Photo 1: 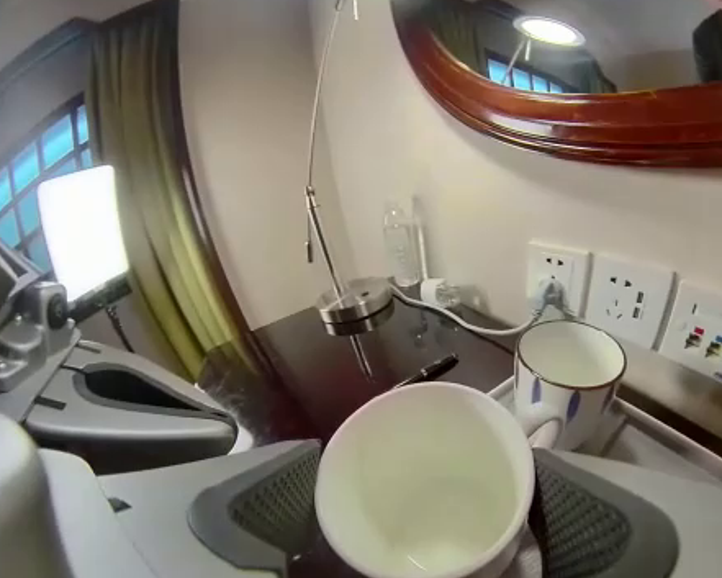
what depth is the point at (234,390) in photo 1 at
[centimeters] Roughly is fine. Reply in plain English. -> Estimated at 41 cm.
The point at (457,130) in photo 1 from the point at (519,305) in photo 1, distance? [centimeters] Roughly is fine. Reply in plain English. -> Straight line: 31 cm.
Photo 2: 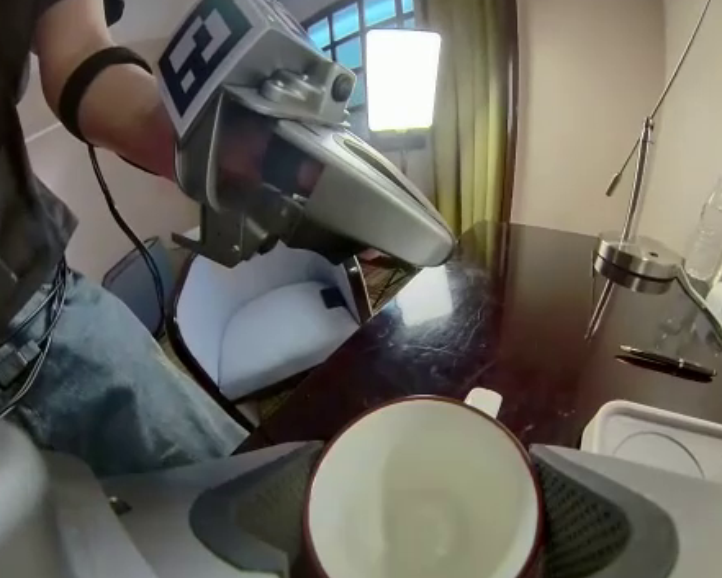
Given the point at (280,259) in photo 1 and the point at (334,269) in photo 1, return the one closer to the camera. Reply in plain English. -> The point at (334,269) in photo 1 is nearer.
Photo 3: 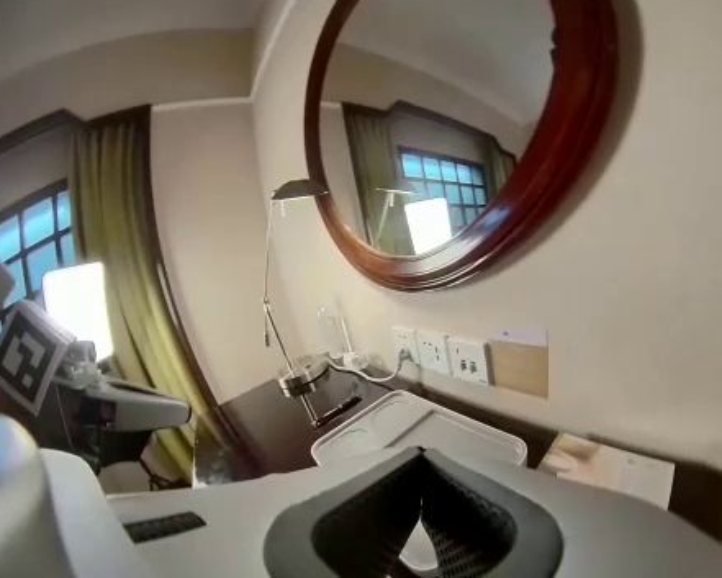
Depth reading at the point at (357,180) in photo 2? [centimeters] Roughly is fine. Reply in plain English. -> That's 10 cm.
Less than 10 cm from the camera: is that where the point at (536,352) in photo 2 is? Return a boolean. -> False
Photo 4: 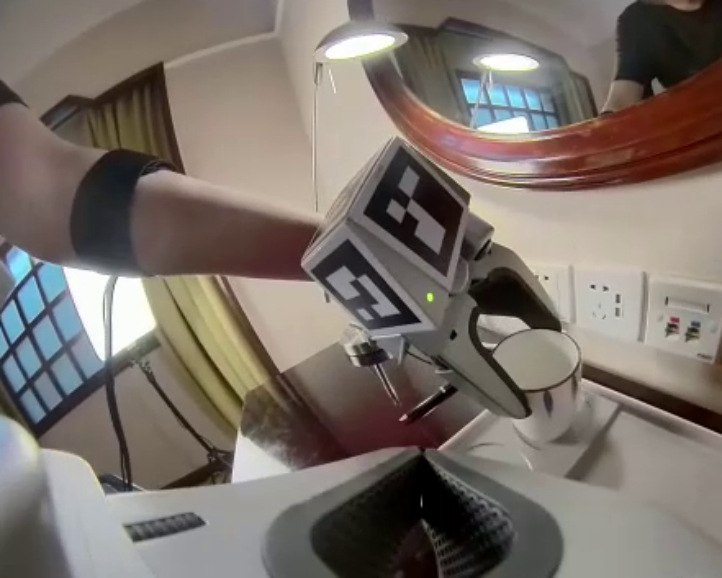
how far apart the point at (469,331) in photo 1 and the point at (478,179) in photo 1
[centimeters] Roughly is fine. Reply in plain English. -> approx 25 cm
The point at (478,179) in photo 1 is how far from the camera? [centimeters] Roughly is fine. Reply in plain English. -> Its depth is about 35 cm.
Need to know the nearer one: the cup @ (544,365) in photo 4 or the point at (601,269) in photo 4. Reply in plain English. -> The nearer one is the cup @ (544,365) in photo 4.
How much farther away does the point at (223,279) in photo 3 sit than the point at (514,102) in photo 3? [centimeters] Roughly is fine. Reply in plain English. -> It's 108 cm deeper.
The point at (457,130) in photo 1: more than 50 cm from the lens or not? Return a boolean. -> False
